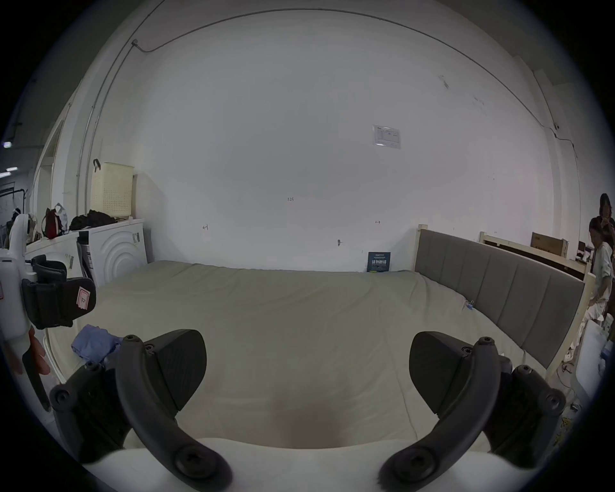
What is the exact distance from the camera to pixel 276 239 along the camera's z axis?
1240mm

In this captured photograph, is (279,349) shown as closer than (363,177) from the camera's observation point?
Yes

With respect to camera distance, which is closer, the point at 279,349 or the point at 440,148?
the point at 279,349

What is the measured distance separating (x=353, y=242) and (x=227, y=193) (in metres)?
0.95

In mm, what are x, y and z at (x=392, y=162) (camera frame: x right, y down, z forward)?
(605, -602, 1127)

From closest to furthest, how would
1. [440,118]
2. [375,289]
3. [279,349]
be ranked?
[279,349] → [375,289] → [440,118]

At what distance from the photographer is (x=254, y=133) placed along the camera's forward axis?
3.584ft

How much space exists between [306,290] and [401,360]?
556 mm

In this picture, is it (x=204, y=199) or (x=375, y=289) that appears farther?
(x=204, y=199)

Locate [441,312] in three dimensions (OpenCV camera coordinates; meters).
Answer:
(0.567, 0.281, 0.600)

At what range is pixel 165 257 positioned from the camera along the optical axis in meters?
1.27

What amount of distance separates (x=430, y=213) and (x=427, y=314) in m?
0.92

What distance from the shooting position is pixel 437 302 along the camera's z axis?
67.5 cm

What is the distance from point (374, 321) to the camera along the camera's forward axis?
0.61m

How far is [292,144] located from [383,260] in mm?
1048

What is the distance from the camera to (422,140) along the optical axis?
1075 millimetres

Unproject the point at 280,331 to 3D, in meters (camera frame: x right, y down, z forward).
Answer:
(-0.092, 0.284, 0.557)

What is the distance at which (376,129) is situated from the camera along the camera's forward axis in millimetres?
1077

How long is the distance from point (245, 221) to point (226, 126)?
75.4 cm

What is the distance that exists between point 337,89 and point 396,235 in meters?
1.19

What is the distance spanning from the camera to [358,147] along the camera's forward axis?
1111 mm

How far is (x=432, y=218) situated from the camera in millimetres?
1199

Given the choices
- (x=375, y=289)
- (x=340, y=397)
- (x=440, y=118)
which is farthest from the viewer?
(x=440, y=118)
